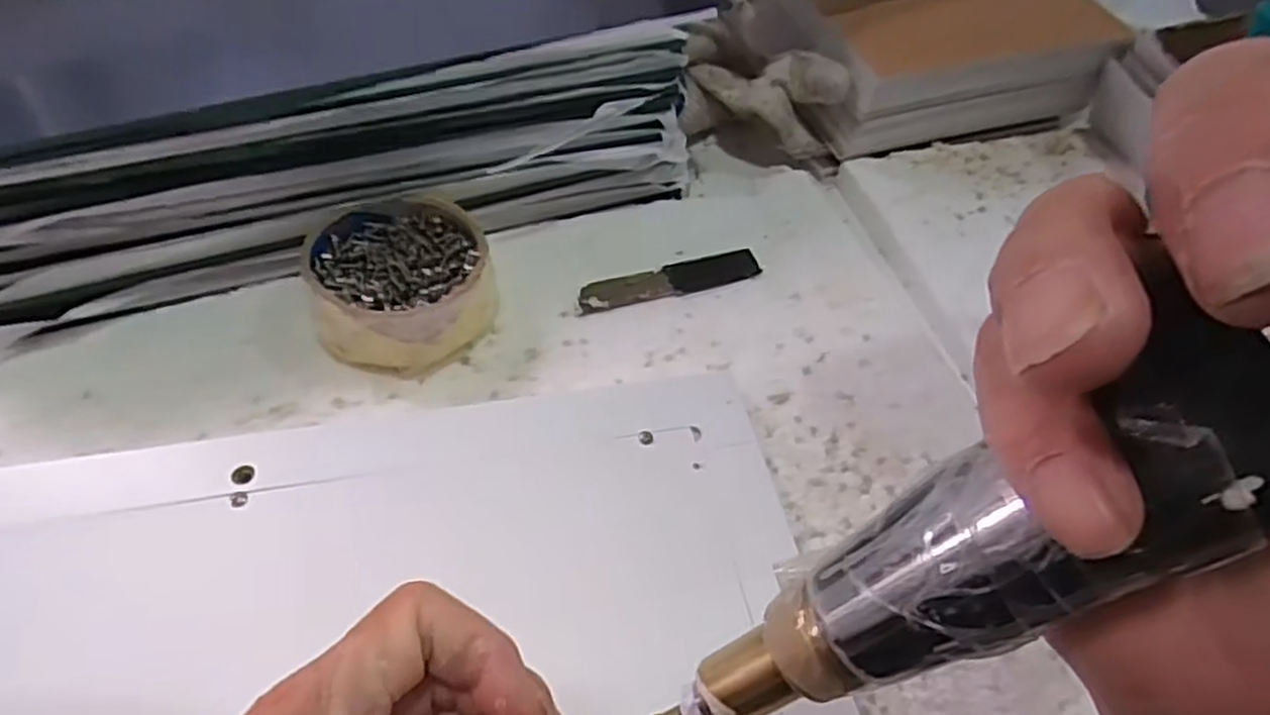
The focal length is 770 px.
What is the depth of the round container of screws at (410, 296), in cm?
36.4
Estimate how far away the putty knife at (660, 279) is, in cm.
40.4
